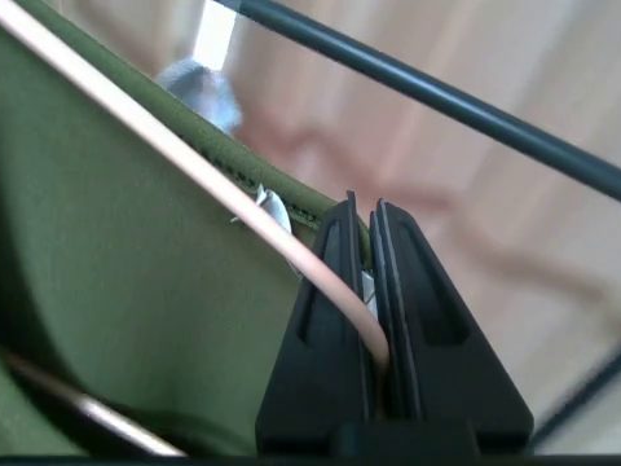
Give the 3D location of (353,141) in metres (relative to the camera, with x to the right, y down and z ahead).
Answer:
(0.061, -0.128, 0.585)

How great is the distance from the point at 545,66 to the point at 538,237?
0.227 m

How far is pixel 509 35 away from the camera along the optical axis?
463 millimetres

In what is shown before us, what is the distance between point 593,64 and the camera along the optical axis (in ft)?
1.478

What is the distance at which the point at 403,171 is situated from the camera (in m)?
0.583

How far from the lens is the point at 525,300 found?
2.033 feet

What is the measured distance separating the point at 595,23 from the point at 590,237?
267 millimetres

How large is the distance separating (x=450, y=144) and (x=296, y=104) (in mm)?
217

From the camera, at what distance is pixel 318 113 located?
579mm

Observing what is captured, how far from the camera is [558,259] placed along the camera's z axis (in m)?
0.571

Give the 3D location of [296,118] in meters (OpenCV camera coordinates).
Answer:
(-0.019, -0.162, 0.595)

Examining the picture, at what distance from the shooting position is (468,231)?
0.598 metres

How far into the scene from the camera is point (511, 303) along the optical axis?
631mm

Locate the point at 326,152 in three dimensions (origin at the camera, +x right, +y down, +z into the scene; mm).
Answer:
(23, -117, 606)

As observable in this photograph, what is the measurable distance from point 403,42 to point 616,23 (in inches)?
8.99

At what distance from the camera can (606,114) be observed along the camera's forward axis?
468 millimetres

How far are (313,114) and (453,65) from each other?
0.194 m

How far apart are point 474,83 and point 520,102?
0.200 ft
